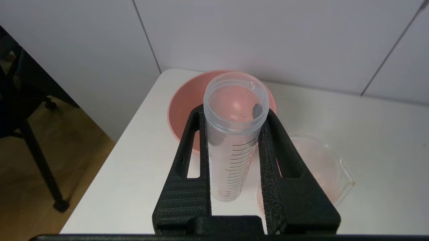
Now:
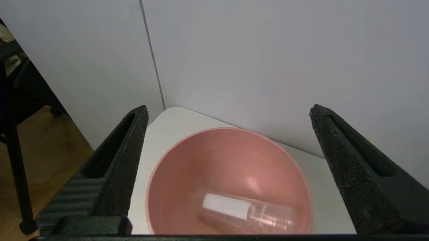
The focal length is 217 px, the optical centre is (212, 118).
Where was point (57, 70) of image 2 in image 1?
[58, 58]
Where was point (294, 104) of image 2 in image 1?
[261, 46]
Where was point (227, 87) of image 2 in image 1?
[208, 43]
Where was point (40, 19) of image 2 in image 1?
[36, 13]
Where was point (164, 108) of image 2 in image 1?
[160, 72]
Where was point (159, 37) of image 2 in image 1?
[147, 11]
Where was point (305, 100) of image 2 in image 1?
[268, 41]
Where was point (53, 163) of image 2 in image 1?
[64, 151]
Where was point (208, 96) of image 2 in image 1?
[195, 53]
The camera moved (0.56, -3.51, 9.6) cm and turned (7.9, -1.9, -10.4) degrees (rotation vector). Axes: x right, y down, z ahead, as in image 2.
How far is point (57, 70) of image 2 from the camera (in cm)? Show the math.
Same point in image 1: (58, 58)
Lens distortion: small
With the camera's turn undone = (58, 58) rotated by (-7.9, 1.9, 10.4) degrees = (84, 66)
Shift in x = 84 - 57 = 27 px
Pixels from centre = 84 - 212 = -128 px
Depth = (focal length * move right - pixels from centre * move ahead) / shift = (217 * 0.56 - (-128) * 9.6) / 27 = (121.52 - (-1228.8)) / 27 = 1350.32 / 27 = 50.0 cm
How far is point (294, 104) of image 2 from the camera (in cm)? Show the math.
Same point in image 1: (261, 46)
Lens distortion: small
With the camera's turn undone = (261, 46) rotated by (-7.9, 1.9, 10.4) degrees = (276, 88)
Shift in x = 276 - 294 = -18 px
Pixels from centre = 276 - 212 = 64 px
Depth = (focal length * move right - pixels from centre * move ahead) / shift = (217 * 0.56 - 64 * 9.6) / (-18) = (121.52 - 614.4) / (-18) = -492.88 / (-18) = 27.4 cm
